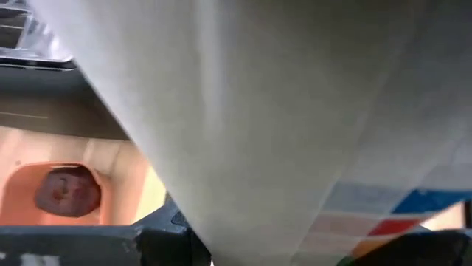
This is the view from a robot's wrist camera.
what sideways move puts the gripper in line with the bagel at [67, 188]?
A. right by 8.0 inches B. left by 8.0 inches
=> B. left by 8.0 inches
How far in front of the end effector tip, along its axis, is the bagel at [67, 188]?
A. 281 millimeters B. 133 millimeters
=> B. 133 millimeters
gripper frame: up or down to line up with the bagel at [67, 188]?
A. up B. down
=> B. down
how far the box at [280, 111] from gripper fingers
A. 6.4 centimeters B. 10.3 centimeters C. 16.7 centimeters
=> A. 6.4 centimeters
